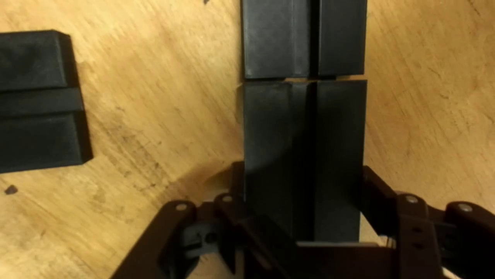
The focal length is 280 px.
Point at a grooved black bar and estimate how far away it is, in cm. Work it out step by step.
Pixel: (341, 98)
Edge pixels: (316, 160), (362, 161)
Size in the image = √((362 - 316)² + (161 - 160)²) = 46 px
True size ≈ 2.5 cm
Distance from the camera = focal length · true size / size in the image = 280 · 2.5 / 46 = 15.2 cm
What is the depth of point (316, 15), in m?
0.144
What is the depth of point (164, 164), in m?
0.159
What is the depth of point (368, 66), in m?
0.165
